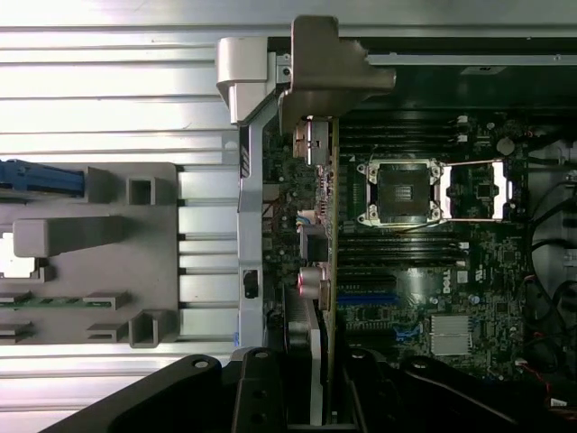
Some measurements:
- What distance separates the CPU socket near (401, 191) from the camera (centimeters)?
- 39.0 cm
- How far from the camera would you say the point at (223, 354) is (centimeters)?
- 41.4 cm
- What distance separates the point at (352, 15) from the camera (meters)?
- 0.401 m
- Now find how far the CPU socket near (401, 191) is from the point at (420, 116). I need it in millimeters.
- 84 mm
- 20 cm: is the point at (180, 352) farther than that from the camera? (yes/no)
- yes
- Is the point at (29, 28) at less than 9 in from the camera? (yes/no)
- no
